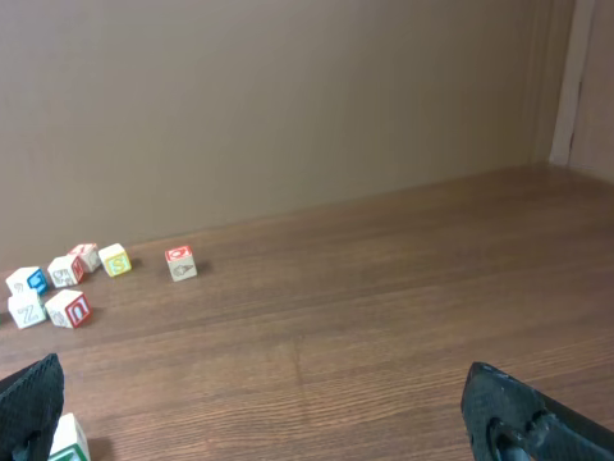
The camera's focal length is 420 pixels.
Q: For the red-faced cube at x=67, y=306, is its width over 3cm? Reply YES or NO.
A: YES
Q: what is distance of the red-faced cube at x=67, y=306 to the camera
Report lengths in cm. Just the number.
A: 44.5
